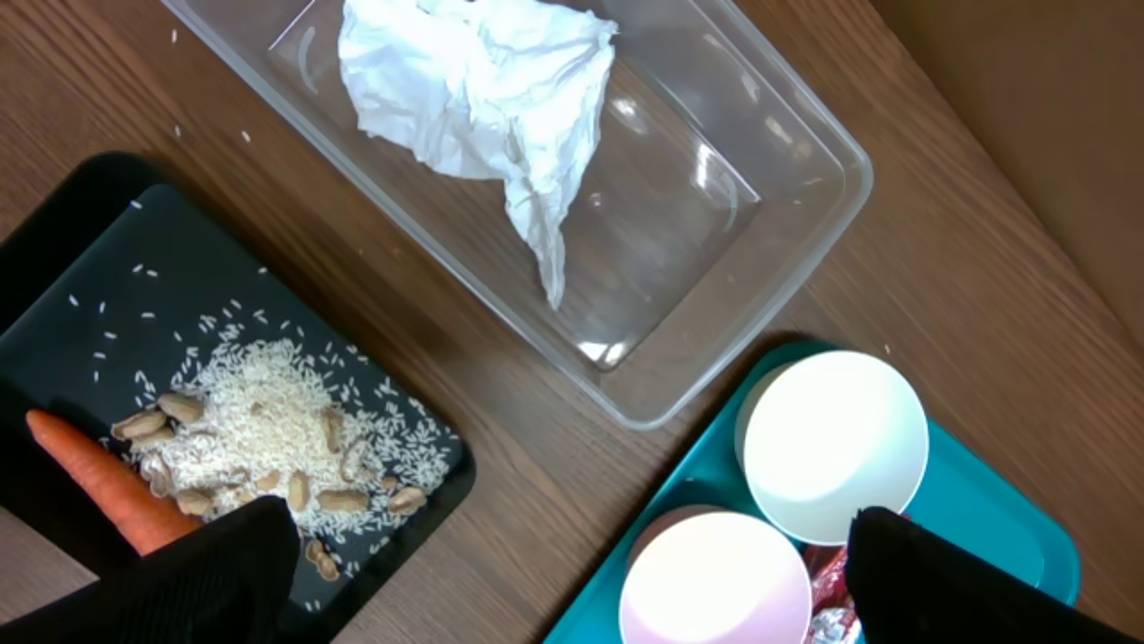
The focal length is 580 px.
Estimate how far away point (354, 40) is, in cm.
33.2
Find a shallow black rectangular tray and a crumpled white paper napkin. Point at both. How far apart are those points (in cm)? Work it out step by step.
Shallow black rectangular tray: at (108, 233), depth ≈ 33.5 cm
Crumpled white paper napkin: at (483, 90), depth ≈ 33.8 cm
Difference across the image ≈ 23.5 cm
Depth difference = 33.8 − 33.5 = 0.3 cm
Total distance = √(difference across the image² + depth difference²) = √(23.5² + 0.3²) = 23.5 cm
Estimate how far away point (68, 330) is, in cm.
33.6
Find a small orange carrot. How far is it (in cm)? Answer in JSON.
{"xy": [99, 487], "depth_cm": 32.5}
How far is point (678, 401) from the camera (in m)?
0.286
